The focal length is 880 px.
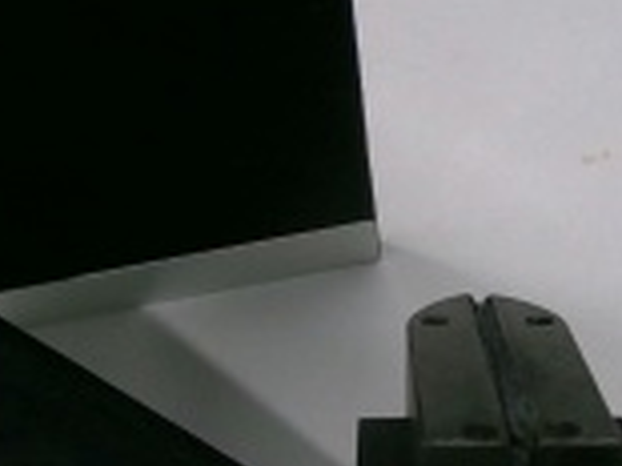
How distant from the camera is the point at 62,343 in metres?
0.218

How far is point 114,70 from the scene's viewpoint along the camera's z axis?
0.433 ft

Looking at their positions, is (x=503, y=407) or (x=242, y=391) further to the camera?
(x=242, y=391)

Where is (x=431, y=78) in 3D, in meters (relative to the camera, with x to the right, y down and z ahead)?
(0.035, -0.044, 0.250)

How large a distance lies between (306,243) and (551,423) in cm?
12.3

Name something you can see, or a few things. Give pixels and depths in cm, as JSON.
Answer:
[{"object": "black stand leg", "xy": [14, 407], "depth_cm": 13.4}]

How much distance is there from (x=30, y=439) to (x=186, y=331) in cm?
7.7

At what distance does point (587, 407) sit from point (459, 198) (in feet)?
0.485

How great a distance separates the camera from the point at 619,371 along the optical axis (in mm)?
197

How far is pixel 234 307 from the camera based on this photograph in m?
0.219

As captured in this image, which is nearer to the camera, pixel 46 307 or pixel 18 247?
pixel 18 247

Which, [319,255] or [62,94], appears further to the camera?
[319,255]

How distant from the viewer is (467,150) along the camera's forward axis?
23.6 centimetres

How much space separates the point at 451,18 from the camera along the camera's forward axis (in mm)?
261

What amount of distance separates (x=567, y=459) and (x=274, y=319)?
143mm

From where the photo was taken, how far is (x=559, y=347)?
0.325 feet

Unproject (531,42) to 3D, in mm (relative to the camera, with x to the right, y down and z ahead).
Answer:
(65, -55, 253)

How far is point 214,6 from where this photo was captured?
12.2 cm
